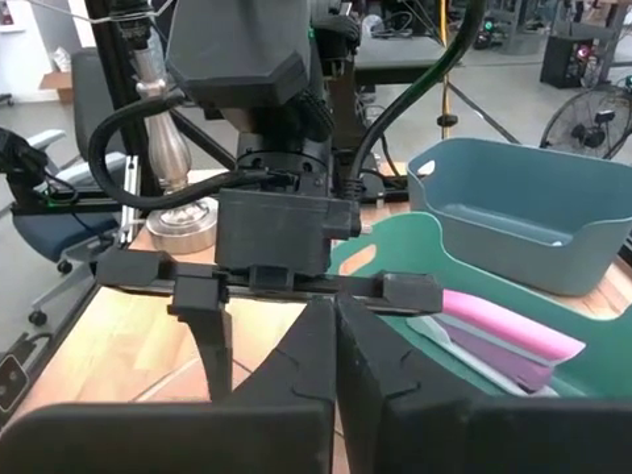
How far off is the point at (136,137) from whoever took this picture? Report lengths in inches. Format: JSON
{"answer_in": 27.3}
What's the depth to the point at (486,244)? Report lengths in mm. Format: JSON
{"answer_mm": 546}
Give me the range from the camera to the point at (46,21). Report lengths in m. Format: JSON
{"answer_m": 4.757}
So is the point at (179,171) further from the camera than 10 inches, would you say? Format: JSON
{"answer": true}
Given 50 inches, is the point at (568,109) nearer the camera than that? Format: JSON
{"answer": false}
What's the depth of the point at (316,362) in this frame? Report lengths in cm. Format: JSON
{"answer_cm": 6.9}
